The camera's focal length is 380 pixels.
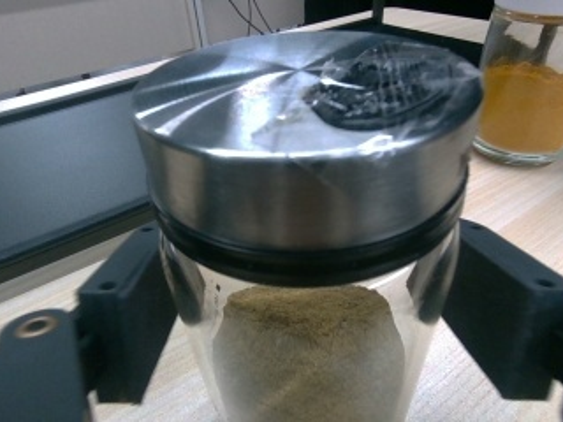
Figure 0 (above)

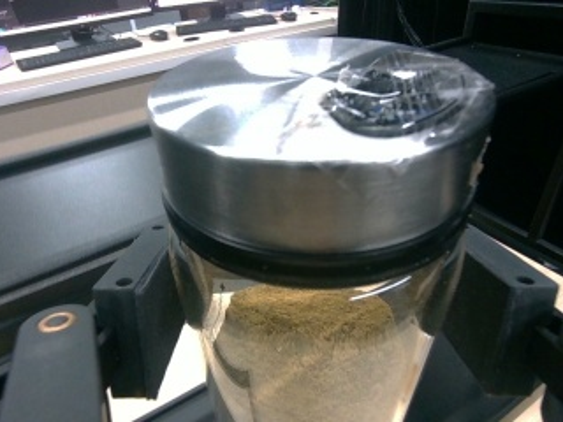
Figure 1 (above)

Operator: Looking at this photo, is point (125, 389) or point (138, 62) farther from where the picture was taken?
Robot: Point (138, 62)
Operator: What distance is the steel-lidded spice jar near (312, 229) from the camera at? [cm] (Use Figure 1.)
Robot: 5.5 cm
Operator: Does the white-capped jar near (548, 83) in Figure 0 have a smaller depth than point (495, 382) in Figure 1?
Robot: Nope
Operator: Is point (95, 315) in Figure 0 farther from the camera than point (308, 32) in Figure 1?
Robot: Nope
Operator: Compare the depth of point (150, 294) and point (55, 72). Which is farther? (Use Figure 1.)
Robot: Point (55, 72)
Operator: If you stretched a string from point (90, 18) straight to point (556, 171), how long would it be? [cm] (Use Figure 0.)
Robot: 150.8 cm
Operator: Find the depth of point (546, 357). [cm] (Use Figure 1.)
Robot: 6.8 cm
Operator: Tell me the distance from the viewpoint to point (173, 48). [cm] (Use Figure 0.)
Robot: 149.1 cm
